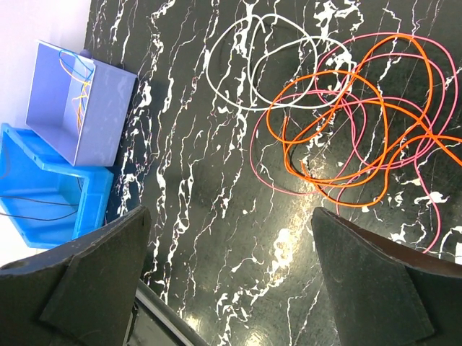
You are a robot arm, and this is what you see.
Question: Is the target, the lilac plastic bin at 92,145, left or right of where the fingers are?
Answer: left

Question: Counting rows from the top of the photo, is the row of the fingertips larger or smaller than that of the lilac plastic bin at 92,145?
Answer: larger

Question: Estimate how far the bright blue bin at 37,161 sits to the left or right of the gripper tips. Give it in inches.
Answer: left: 11.9 inches

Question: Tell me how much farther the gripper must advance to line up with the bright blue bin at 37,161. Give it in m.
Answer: 0.217 meters

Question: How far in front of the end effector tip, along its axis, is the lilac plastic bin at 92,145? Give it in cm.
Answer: 25.2 centimeters

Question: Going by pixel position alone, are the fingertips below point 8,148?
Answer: yes

